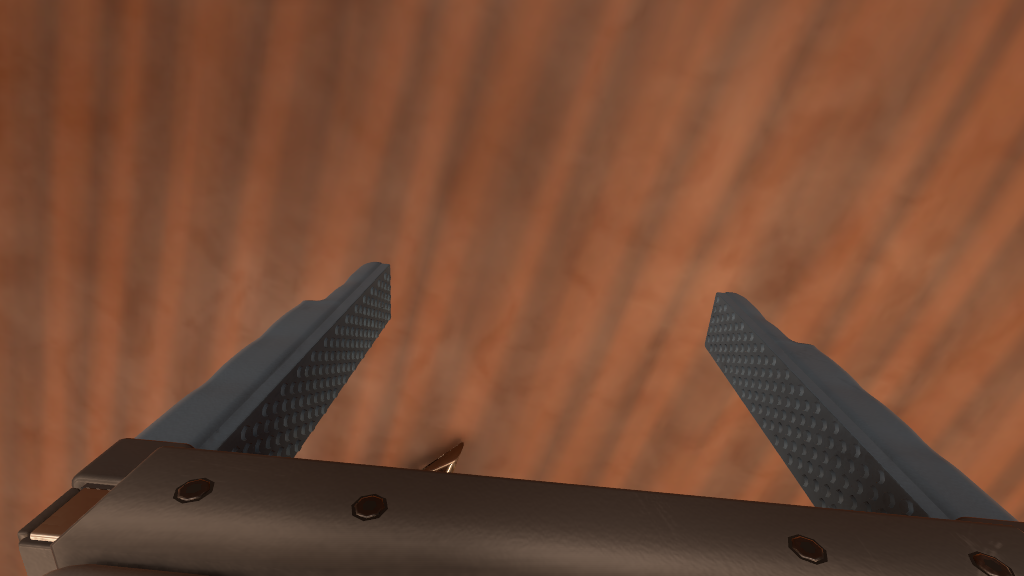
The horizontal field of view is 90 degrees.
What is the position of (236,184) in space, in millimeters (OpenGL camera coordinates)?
(-143, 54, -266)

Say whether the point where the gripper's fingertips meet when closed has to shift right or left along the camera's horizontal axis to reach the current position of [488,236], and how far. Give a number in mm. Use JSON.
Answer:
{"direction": "left", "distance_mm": 27}

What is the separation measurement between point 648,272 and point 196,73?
0.246 m

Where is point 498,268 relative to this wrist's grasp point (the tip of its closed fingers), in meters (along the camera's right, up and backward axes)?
(-0.022, 0.017, -0.067)

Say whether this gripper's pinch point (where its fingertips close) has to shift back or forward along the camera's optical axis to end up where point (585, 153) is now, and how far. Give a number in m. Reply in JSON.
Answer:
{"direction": "forward", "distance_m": 0.044}

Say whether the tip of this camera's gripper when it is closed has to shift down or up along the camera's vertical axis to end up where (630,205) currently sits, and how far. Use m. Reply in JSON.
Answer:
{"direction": "up", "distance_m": 0.049}

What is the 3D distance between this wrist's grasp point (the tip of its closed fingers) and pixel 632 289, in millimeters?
84

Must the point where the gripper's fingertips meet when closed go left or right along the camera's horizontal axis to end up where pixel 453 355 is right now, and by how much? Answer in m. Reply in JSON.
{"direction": "left", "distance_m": 0.049}

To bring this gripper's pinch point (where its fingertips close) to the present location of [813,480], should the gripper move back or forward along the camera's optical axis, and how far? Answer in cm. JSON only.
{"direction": "back", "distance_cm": 8.1}

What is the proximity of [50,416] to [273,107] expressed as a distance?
253mm

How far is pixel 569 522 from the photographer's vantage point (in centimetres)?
6.9

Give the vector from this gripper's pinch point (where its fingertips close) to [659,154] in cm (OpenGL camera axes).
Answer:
(5.7, 7.2, -4.3)

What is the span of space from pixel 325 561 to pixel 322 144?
23.4cm

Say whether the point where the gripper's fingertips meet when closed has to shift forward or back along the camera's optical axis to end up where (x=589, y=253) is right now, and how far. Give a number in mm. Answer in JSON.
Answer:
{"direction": "forward", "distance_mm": 62}

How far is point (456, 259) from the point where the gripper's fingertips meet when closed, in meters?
0.083

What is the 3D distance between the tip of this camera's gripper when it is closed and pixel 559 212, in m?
0.072

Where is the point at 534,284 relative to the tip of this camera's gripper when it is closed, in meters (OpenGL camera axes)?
(-0.003, 0.009, -0.069)

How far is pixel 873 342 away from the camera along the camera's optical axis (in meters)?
0.278

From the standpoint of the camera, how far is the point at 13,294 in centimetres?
29.5

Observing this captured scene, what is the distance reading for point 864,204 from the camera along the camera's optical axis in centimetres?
25.3
